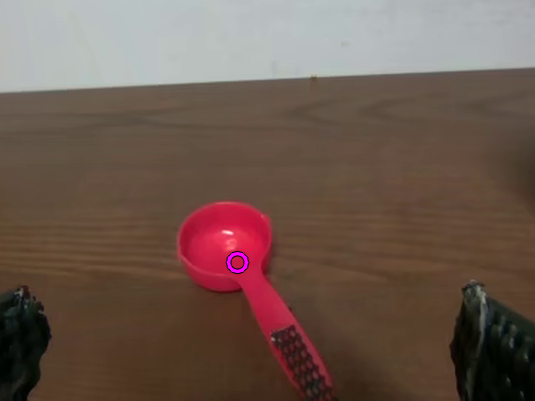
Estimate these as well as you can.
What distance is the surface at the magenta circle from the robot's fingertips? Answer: Around 24.2cm to the surface at the magenta circle.
